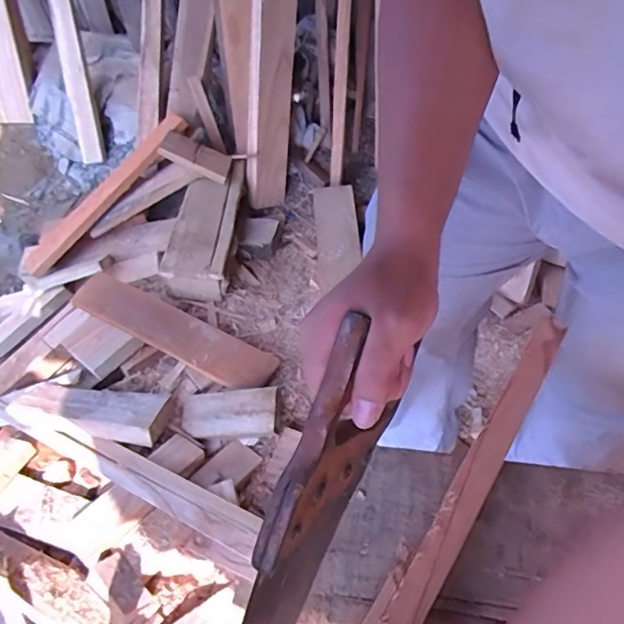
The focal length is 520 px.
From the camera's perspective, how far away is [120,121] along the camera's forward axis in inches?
69.98

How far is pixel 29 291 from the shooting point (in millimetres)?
1540

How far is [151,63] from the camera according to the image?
1.68 metres

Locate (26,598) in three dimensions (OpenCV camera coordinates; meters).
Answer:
(-0.485, 0.484, 0.896)

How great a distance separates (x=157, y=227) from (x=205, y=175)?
21.9 cm

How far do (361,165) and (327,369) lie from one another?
1.45 metres

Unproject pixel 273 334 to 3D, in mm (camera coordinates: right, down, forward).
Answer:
(-101, 56, 1346)

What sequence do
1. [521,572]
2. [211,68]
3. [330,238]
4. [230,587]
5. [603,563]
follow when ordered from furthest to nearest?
1. [211,68]
2. [330,238]
3. [230,587]
4. [521,572]
5. [603,563]

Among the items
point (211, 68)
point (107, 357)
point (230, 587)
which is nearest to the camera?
point (230, 587)

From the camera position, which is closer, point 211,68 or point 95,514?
point 95,514

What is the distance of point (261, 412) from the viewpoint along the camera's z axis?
44.42 inches

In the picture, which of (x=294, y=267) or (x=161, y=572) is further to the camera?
(x=294, y=267)

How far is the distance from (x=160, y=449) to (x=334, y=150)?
100.3 centimetres

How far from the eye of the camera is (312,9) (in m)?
1.52

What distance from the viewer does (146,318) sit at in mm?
1294

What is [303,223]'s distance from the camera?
5.289 ft

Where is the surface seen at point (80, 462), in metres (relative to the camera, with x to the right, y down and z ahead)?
(-0.523, 0.339, 1.181)

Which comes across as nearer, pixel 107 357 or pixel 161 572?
pixel 161 572

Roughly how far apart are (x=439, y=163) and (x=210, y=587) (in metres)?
0.91

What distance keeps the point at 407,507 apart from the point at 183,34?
162.0 centimetres

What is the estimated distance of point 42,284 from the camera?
1.51 m

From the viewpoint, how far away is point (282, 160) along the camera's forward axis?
1586 millimetres

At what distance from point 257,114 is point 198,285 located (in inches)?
21.58
